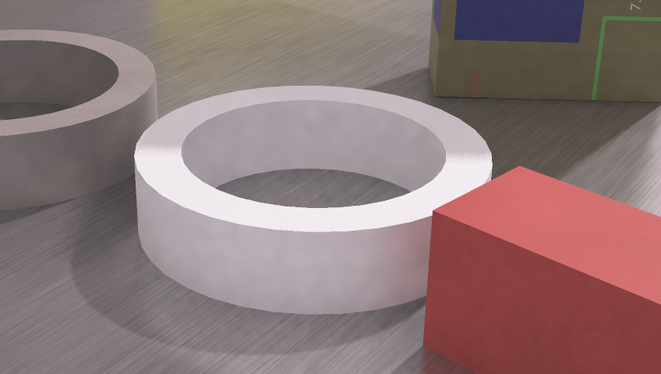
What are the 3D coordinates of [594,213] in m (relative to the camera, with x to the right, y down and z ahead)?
(0.061, 0.006, 0.264)

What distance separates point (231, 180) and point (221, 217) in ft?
0.248

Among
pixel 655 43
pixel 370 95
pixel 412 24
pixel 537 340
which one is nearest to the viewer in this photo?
pixel 537 340

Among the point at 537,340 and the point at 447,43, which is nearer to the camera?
the point at 537,340

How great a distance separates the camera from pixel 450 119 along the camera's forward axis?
35.0 cm

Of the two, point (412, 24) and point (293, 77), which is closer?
point (293, 77)

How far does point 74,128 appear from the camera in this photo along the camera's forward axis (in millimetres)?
339

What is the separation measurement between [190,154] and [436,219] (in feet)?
0.332

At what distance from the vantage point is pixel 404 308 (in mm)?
295

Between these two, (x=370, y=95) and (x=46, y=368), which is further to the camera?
(x=370, y=95)

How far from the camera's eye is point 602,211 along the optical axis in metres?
0.266

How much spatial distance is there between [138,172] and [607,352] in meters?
0.137

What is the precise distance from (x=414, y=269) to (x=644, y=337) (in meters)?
0.075

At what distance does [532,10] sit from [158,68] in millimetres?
148

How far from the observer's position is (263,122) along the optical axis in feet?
1.183

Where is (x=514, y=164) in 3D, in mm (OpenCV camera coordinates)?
(61, -8, 379)

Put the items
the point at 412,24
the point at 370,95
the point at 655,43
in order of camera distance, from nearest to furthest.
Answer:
the point at 370,95, the point at 655,43, the point at 412,24

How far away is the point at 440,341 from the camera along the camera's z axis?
0.276 meters

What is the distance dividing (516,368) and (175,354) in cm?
8.1

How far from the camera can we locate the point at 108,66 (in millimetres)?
394

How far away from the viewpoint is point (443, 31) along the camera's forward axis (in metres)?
0.420

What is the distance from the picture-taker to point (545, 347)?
0.831 ft

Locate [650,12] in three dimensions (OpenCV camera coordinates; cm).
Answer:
(11.7, -6.4, 41.7)
